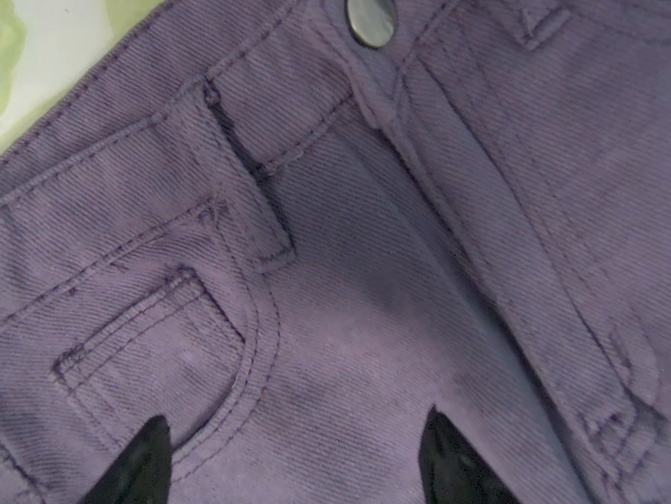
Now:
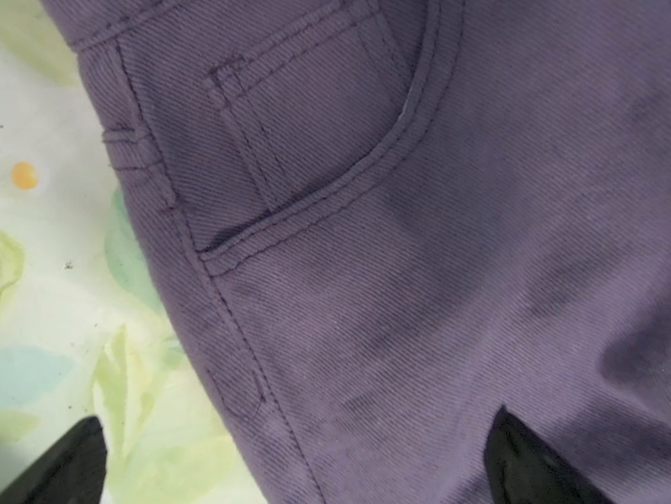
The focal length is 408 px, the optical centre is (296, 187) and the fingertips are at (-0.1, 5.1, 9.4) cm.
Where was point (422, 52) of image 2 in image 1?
[248, 327]
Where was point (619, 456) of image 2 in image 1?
out of view
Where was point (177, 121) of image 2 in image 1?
[26, 414]
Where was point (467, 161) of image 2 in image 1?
[309, 418]
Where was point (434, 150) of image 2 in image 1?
[273, 412]
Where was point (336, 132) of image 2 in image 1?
[180, 400]
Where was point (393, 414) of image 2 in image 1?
out of view
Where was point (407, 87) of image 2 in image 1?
[240, 357]
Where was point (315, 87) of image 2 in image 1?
[155, 362]
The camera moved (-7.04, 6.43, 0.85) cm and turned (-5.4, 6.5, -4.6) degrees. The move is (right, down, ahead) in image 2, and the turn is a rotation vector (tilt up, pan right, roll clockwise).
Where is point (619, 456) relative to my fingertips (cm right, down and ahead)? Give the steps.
In image 1: out of view, so can't triangulate
Depth by eye ≈ 14.1 cm
Right of the camera ≈ 11.2 cm
Down from the camera ≈ 8.7 cm
From the fingertips = (right, down, depth) - fingertips = (11.2, 8.7, 14.1) - (-0.1, 5.1, 9.4) = (11.3, 3.6, 4.7) cm
Between the fingers? no
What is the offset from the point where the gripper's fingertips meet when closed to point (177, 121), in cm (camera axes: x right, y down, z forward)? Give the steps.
In image 1: (26, 414)
Lens distortion: small, but non-square pixels can throw off triangulation
Depth by eye ≈ 11.3 cm
Right of the camera = (x - centre x) * depth / focal length = (177 - 296) * 11.3 / 408 = -3.3 cm
Down from the camera = (y - centre y) * depth / focal length = (121 - 187) * 11.3 / 408 = -1.8 cm
From the fingertips = (right, down, depth) - fingertips = (-3.3, -1.8, 11.3) - (-0.1, 5.1, 9.4) = (-3.2, -6.9, 1.9) cm
Between the fingers? no
